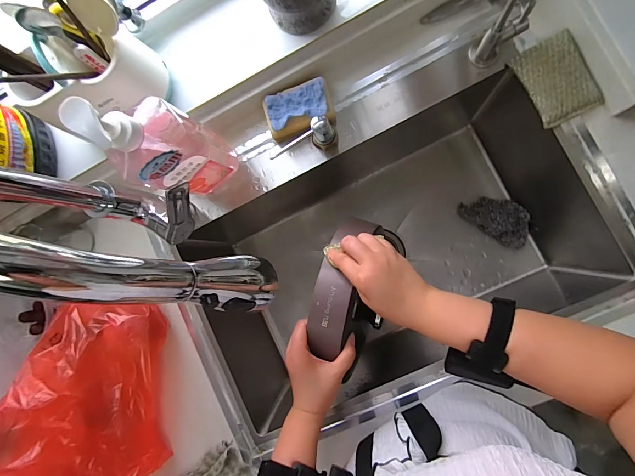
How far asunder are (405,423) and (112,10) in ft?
1.963

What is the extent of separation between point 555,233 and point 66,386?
81.9 cm

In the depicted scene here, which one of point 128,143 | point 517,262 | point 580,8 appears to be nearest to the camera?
point 128,143

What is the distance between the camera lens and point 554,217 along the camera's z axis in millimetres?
605

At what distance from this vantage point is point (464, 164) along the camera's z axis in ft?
2.337

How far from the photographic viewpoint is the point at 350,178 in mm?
807

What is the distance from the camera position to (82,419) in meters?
0.473

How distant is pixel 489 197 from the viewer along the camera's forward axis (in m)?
0.698

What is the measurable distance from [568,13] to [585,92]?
4.39 inches

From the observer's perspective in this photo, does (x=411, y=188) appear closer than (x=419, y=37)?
No

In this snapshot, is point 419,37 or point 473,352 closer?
point 473,352

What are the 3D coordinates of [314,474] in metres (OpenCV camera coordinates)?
(-0.003, 0.295, 0.423)

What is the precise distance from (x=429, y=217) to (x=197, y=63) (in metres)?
0.529

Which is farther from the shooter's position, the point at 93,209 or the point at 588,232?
the point at 588,232

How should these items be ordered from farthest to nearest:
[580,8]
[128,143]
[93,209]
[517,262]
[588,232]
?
[517,262] → [588,232] → [580,8] → [93,209] → [128,143]

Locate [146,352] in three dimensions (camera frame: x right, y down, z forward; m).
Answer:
(-0.257, 0.173, 0.513)

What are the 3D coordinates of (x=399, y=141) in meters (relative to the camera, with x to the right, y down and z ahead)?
(0.186, -0.217, 0.767)

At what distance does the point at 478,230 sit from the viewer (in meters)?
0.704

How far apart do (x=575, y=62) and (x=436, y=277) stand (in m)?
0.427

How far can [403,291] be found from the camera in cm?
38.9

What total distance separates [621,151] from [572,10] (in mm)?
207

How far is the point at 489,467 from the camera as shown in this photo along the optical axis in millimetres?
237

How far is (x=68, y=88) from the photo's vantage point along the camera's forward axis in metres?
0.409
